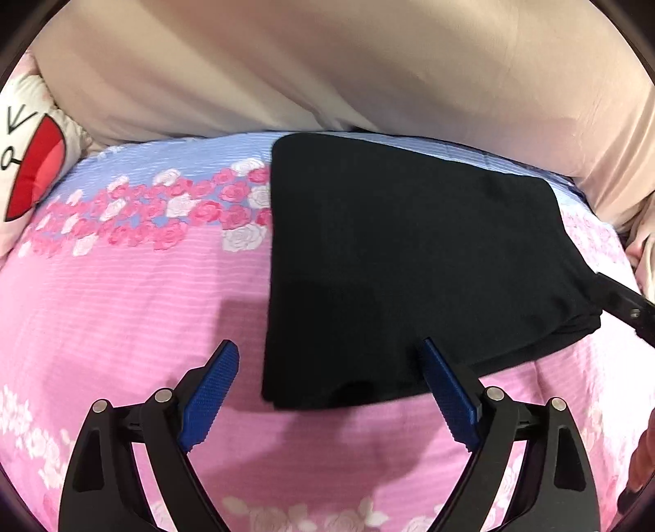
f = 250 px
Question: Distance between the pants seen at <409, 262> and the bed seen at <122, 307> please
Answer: 20.8 cm.

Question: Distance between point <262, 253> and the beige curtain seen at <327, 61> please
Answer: 19.9 cm.

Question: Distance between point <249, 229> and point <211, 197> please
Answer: 6.8 cm.

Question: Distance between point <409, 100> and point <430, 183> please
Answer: 12.6 cm.

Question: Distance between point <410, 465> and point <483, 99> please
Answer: 33.0 cm.

